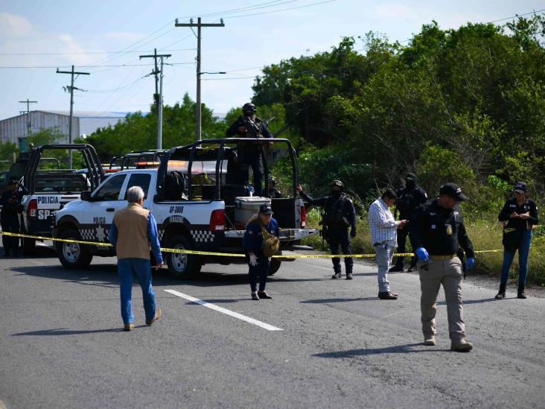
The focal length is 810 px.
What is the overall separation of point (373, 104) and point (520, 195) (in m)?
21.6

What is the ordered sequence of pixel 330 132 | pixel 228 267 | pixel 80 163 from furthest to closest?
pixel 80 163, pixel 330 132, pixel 228 267

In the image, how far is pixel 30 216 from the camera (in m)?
19.3

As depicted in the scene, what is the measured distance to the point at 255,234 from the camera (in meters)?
12.0

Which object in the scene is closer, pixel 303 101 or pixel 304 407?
pixel 304 407

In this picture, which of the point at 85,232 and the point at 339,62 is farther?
the point at 339,62

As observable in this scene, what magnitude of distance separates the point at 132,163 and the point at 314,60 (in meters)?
31.7

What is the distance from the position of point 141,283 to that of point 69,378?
2653 mm

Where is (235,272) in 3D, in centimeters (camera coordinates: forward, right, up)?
(1648, -75, -137)

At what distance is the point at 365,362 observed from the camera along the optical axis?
7.83 meters

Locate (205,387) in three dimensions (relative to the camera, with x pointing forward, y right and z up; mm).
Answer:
(6895, -571, -1547)

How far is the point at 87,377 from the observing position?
729 centimetres

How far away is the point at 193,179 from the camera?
1644cm

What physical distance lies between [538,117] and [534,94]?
846 mm

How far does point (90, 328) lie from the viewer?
984cm

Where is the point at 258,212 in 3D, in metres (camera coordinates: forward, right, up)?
(12.36, -0.21, -0.12)

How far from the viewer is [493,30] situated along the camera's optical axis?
42906mm

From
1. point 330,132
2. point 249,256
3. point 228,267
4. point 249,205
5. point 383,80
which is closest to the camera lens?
point 249,256

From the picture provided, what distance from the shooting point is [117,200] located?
52.6 ft

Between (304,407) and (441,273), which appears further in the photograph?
(441,273)

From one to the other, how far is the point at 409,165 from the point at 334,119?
1221 cm

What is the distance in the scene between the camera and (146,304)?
9.89 metres

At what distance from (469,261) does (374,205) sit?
3760 mm
